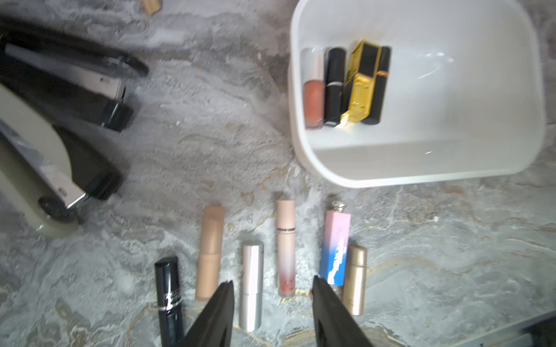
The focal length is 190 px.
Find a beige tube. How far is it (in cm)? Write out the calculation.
Pixel: (213, 223)
Opposite edges: (199, 252), (220, 254)
Span in pixels = √((220 - 199)² + (254 - 252)²) = 21 px
Physical span ≈ 2.0 cm
Distance = focal length × physical span / span in pixels = 190 × 2.0 / 21 = 18.1 cm
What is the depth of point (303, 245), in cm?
21.0
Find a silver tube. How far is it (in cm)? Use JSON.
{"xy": [252, 272], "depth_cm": 18.2}
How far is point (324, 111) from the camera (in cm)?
20.1
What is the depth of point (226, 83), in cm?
20.6
